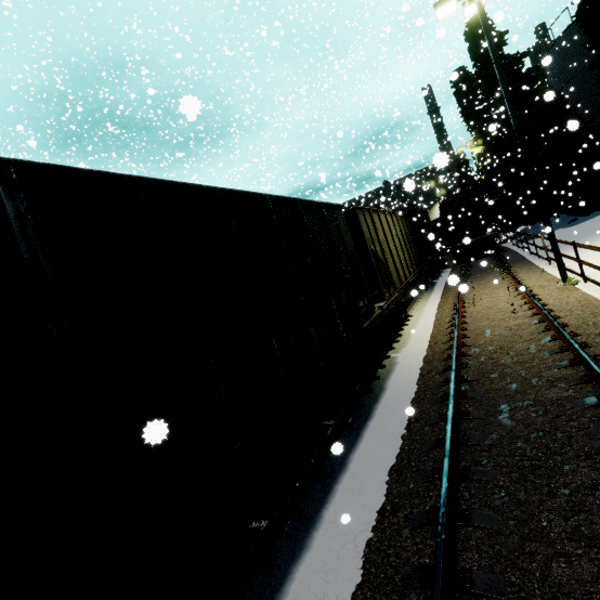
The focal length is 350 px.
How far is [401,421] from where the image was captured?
6.15 meters

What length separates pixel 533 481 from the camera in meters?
3.76

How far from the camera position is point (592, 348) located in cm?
609

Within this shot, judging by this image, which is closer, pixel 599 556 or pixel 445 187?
pixel 599 556

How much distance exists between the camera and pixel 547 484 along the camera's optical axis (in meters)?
3.65

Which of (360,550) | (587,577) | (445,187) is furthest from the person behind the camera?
(445,187)

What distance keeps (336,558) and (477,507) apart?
5.20ft

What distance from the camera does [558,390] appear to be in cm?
524

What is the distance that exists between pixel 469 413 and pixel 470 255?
28.1m

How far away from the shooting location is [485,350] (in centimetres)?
775

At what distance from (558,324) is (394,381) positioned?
11.9 ft

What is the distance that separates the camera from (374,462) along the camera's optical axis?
519cm

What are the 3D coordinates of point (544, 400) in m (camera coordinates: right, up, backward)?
(3.67, -1.49, -5.13)

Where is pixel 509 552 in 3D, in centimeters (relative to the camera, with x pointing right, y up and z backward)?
(187, -223, -309)

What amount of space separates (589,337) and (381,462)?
488cm

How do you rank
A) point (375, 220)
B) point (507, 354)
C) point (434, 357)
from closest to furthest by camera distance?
point (507, 354)
point (434, 357)
point (375, 220)

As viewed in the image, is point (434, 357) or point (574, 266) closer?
point (434, 357)

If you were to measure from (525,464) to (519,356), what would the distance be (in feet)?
11.2

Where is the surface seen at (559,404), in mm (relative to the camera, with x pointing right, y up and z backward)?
(3728, -1488, -4897)

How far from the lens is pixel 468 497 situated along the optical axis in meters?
3.84

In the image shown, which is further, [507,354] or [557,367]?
[507,354]

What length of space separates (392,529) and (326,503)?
990 millimetres

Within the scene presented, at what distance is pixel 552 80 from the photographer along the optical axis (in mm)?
26517
